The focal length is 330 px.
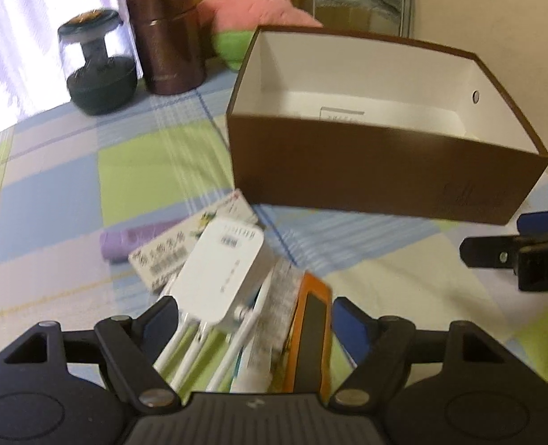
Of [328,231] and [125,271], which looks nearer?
[125,271]

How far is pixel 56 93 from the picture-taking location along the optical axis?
1.191 metres

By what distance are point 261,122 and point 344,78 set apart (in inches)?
10.77

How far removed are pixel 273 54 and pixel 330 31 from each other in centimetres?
9.4

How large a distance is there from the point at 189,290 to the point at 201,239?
4.7 cm

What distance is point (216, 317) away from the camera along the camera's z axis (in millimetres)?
240

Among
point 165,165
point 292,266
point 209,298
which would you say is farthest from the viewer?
point 165,165

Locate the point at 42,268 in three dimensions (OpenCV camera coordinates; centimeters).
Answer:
(-26.0, 5.2, 30.9)

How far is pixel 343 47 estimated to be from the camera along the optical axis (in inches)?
17.19

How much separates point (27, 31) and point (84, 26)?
3.394 ft

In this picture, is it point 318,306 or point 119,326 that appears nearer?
point 119,326

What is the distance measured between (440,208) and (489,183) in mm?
66

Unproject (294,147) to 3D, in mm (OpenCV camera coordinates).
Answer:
(19, -68, 298)

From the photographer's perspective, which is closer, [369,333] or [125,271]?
[369,333]

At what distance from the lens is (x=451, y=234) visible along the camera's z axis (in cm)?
34.6

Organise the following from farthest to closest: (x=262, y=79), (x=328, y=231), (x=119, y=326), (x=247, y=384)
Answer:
(x=262, y=79)
(x=328, y=231)
(x=247, y=384)
(x=119, y=326)

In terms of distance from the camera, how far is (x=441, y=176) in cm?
30.3

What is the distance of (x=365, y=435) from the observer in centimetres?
5.0

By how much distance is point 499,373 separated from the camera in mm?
60

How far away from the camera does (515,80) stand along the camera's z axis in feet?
1.374

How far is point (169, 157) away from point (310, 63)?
254 mm

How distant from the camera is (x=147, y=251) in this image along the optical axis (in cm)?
28.6

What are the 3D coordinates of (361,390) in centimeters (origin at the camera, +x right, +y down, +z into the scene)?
(1.9, 3.6, 6.4)
